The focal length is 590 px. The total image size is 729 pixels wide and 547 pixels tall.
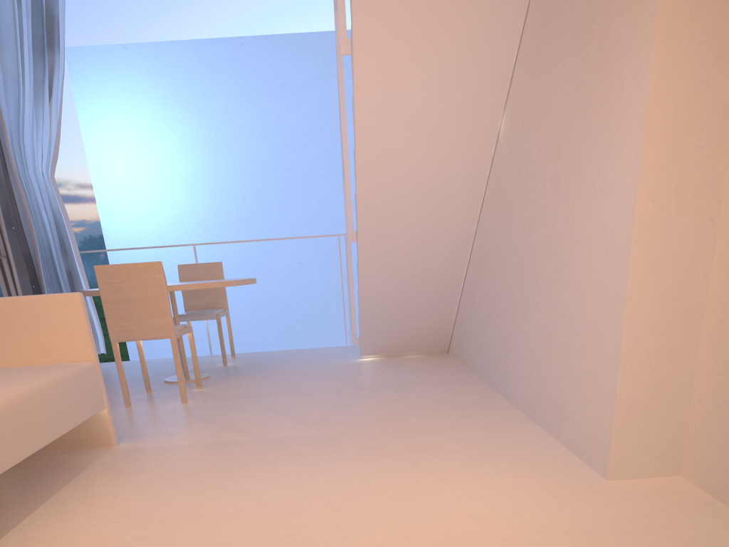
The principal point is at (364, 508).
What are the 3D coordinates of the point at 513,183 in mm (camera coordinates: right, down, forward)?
(356, -778, 1400)

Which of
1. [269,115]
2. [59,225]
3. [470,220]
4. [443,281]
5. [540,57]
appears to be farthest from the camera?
[269,115]

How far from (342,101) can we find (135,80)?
7.59m

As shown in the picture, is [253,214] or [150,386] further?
[253,214]

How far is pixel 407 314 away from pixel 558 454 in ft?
3.98

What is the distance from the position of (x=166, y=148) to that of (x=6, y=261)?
21.1 ft

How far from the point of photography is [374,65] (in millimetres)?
1298

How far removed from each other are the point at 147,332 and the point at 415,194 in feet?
2.85

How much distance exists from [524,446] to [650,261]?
0.42 metres

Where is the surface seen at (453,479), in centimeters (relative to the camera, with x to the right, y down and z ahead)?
(16, -5, 106)

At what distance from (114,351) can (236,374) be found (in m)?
0.58

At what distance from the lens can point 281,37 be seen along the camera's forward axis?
23.9ft

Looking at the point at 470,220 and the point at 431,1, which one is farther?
the point at 470,220

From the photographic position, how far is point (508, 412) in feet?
4.85

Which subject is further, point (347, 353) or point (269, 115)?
point (269, 115)

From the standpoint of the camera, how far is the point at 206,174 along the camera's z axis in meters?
7.82

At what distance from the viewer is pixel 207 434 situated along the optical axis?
1.46m

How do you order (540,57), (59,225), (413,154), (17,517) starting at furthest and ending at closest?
(59,225) > (413,154) > (540,57) > (17,517)

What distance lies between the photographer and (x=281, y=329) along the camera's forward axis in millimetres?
8623

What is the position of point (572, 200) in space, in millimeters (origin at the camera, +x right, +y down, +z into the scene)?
(377, -561, 1065)

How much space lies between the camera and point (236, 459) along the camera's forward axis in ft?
4.10

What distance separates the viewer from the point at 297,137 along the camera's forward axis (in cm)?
769

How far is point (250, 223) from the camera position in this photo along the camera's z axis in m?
8.07
